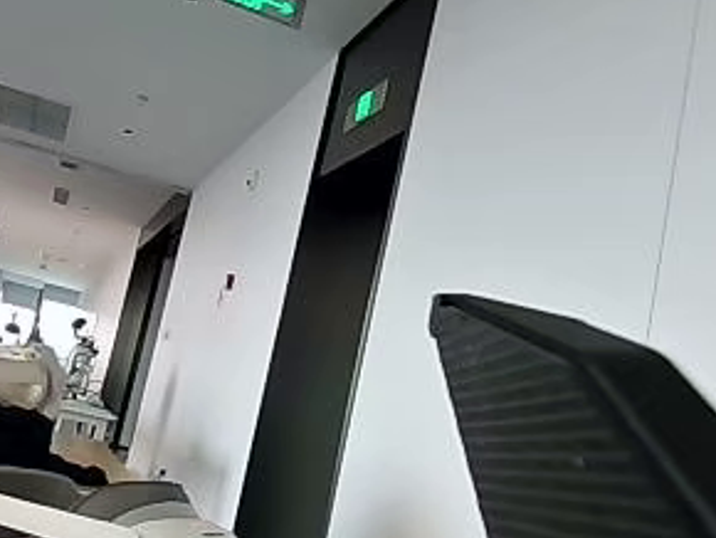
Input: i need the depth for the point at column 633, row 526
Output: 2.8 inches
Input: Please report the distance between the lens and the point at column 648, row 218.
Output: 57.5 inches
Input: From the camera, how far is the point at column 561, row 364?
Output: 3.1 inches
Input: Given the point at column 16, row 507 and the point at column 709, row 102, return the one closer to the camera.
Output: The point at column 16, row 507
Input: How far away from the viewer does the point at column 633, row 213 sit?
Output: 58.9 inches
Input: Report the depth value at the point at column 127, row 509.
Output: 24.1 inches
